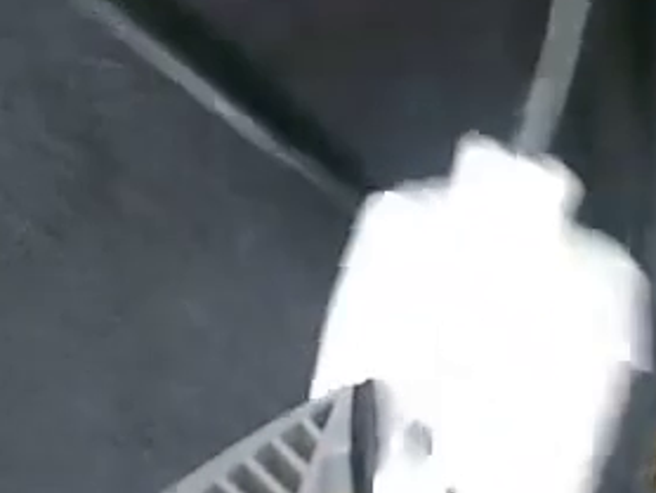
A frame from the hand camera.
- Could you work out the distance between the spot at pixel (494,64) and the spot at pixel (62,425) in inches? Tell me briefly.
- 2.9 inches
- The spot at pixel (343,298) — depth in inches? Tell me briefly.
- 4.7 inches, roughly.
- the depth at the spot at pixel (418,461) in inches? Tell me briefly.
- The camera is 4.7 inches from the spot at pixel (418,461).
- what depth is the spot at pixel (558,3) at
(Unit: inches) Tell me briefly.
- Depth: 4.6 inches.
